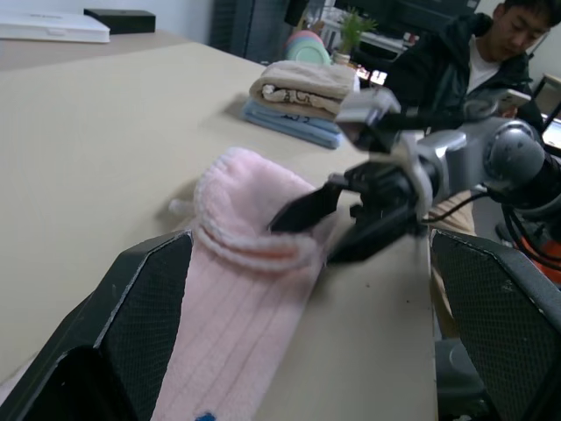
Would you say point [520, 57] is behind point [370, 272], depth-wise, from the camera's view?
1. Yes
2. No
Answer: 1
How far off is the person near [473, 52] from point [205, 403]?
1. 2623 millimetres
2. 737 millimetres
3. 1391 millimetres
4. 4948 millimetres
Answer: 3
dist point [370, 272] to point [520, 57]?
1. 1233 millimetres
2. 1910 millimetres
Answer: 1
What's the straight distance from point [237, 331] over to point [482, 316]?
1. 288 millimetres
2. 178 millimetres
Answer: 2
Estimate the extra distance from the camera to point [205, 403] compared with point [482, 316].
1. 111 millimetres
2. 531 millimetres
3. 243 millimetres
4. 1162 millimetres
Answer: 1
